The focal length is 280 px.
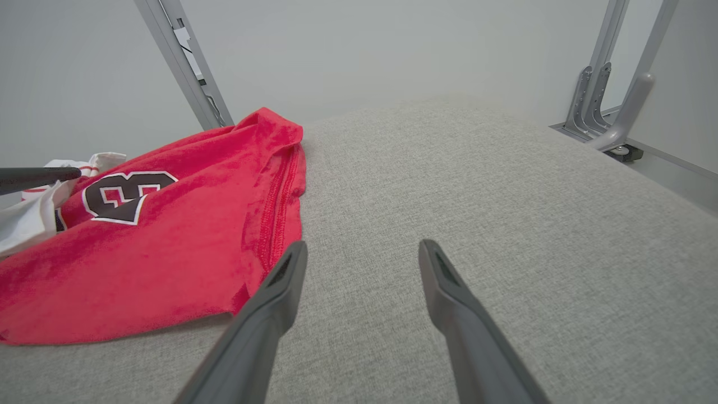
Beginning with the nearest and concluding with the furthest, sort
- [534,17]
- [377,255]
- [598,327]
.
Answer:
[598,327] < [377,255] < [534,17]

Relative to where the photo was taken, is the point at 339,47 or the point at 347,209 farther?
the point at 339,47

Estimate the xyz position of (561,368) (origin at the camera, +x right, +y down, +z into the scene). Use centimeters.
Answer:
(8.4, 6.7, 10.8)

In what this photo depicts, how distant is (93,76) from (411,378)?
688mm

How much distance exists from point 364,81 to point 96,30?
0.50 m

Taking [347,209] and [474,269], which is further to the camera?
[347,209]

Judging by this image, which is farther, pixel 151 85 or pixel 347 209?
pixel 151 85

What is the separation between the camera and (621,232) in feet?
0.52

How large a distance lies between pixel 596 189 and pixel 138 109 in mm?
712

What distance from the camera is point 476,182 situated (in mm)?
212

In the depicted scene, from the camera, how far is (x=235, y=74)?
557mm

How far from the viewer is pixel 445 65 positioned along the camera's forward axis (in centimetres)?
64.5

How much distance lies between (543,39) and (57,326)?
94.3cm

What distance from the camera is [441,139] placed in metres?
0.28

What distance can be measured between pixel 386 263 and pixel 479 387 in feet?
0.35

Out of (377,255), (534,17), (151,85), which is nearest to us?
(377,255)

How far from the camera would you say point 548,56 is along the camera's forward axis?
69.1 centimetres

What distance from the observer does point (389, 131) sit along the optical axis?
0.31 meters

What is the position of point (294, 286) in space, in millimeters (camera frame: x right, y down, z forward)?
(-19, 26, 86)

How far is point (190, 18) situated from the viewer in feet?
1.59

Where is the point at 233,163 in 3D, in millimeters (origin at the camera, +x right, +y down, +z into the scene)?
(-121, -39, 273)

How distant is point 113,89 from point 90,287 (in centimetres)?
50.9

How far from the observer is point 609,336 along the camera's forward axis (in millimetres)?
115
